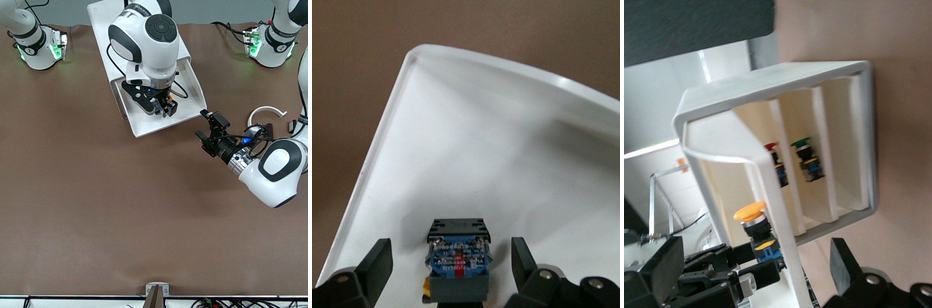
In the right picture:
Looking at the image, how far left or right of the fingertips is the green-capped button at [801, 143]? -> Right by 6.2 centimetres.
how much further does the gripper need to advance to be level with the green-capped button at [801, 143] -> 28.6 centimetres.
on the wrist cam picture how far up or down is the green-capped button at [801, 143] from where the fingers aim -> Up by 6.1 centimetres.
